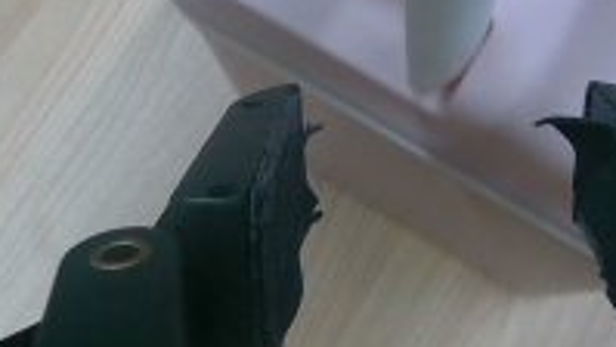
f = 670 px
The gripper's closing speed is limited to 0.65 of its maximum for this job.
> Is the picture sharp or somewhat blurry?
The picture is somewhat blurry, with soft edges and little fine detail.
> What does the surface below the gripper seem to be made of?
It seems to be made of light-coloured wood or a wood-look material.
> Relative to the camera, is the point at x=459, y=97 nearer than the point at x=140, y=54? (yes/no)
Yes.
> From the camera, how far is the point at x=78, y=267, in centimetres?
7.6 cm.
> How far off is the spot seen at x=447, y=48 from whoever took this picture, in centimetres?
12.9 cm.
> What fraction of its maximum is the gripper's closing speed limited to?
The closing speed is limited to 0.65 of its maximum.
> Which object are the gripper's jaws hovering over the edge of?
They are over the edge of a pale, pinkish-white box or tray.
